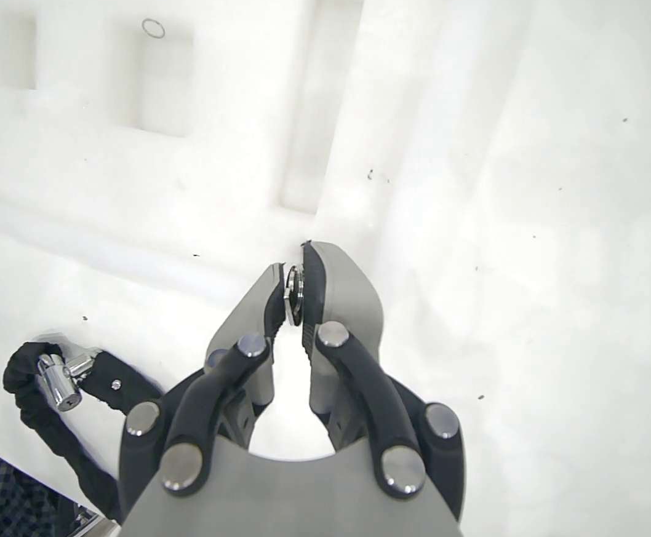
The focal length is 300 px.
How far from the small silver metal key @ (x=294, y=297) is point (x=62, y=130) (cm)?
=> roughly 17.2 cm
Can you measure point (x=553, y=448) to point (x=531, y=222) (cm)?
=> roughly 15.8 cm
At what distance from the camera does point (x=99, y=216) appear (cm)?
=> roughly 16.4 cm
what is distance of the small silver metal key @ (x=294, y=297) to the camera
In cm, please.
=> roughly 11.5 cm
